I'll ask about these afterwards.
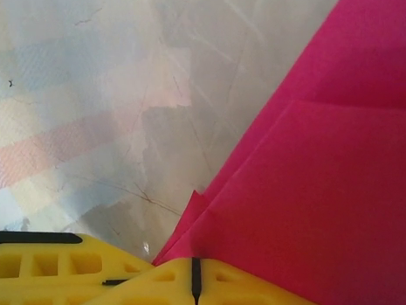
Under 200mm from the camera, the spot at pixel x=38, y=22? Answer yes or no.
yes
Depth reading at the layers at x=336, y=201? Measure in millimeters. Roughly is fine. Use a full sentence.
Seen from the camera, the layers at x=336, y=201 lie at a depth of 54mm.
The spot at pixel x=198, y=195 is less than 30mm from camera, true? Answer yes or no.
no
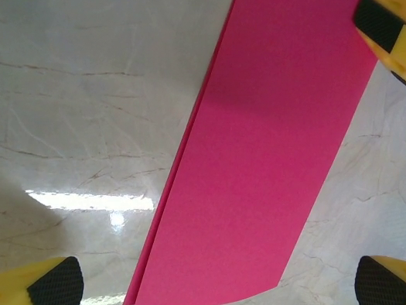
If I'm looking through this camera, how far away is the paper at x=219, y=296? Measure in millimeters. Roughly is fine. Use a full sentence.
The paper at x=219, y=296 sits 161mm from the camera.
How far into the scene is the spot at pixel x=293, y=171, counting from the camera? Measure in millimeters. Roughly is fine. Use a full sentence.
The depth at the spot at pixel x=293, y=171 is 151mm.
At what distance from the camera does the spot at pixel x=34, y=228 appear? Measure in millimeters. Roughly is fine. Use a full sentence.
The spot at pixel x=34, y=228 appears at a camera distance of 92mm.
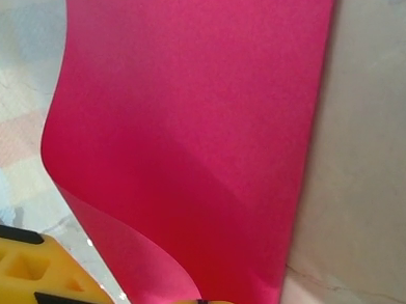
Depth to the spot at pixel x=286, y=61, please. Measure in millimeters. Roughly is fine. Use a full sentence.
The spot at pixel x=286, y=61 is at a depth of 73mm.
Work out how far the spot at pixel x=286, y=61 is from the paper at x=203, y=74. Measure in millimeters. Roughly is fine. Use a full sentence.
The spot at pixel x=286, y=61 and the paper at x=203, y=74 are 23mm apart.
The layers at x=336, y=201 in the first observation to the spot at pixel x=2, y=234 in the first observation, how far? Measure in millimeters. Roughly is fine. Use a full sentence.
The Euclidean distance from the layers at x=336, y=201 in the first observation to the spot at pixel x=2, y=234 in the first observation measures 109mm.
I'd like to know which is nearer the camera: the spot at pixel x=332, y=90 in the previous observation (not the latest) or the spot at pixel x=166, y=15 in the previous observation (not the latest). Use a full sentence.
Checking the spot at pixel x=332, y=90 in the previous observation (not the latest) against the spot at pixel x=166, y=15 in the previous observation (not the latest), the one with less depth is the spot at pixel x=166, y=15 in the previous observation (not the latest).
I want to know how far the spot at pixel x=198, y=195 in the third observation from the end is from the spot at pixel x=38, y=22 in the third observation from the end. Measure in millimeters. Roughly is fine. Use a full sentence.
The spot at pixel x=198, y=195 in the third observation from the end and the spot at pixel x=38, y=22 in the third observation from the end sit about 81mm from each other.
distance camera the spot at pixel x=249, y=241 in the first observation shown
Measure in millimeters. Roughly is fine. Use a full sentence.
The spot at pixel x=249, y=241 in the first observation shown is at a depth of 73mm.
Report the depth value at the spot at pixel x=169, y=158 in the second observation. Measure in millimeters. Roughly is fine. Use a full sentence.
The distance from the camera to the spot at pixel x=169, y=158 in the second observation is 108mm.
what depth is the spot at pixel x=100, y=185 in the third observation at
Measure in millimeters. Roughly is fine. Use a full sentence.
Measured from the camera, the spot at pixel x=100, y=185 in the third observation is 133mm away.
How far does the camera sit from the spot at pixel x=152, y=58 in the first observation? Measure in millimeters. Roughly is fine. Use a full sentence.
From the lens, the spot at pixel x=152, y=58 in the first observation is about 76mm away.
